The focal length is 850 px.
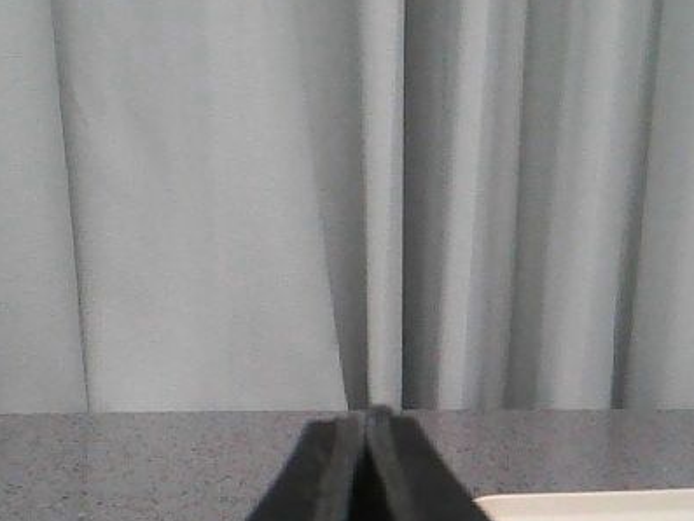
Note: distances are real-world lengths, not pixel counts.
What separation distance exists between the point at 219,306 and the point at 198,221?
0.064m

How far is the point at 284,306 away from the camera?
0.632 meters

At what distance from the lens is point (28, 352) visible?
1.992ft

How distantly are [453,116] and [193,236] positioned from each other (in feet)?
0.713

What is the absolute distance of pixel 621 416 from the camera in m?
0.655

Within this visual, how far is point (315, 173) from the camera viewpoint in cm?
63.5

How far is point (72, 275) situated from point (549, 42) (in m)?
0.400

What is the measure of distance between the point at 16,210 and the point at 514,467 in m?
0.371

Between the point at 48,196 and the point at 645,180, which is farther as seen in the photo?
the point at 645,180

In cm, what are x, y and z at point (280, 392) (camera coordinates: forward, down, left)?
(64.2, 9.9, 5.0)

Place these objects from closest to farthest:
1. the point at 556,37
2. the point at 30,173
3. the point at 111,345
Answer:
the point at 30,173 → the point at 111,345 → the point at 556,37

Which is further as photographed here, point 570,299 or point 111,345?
point 570,299

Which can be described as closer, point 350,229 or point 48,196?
point 48,196

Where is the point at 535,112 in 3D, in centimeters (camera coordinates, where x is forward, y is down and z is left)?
(68.0, -11.7, -15.0)

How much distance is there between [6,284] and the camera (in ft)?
1.951

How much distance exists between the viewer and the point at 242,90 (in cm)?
60.8

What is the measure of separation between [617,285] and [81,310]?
1.362 feet

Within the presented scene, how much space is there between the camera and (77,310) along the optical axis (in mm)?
615

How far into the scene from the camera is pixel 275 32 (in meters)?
0.605

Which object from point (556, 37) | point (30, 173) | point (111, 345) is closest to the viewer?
point (30, 173)

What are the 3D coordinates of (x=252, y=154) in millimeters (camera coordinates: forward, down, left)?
(614, -75, 67)

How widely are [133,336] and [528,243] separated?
317 mm

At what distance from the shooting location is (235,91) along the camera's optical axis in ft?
1.994
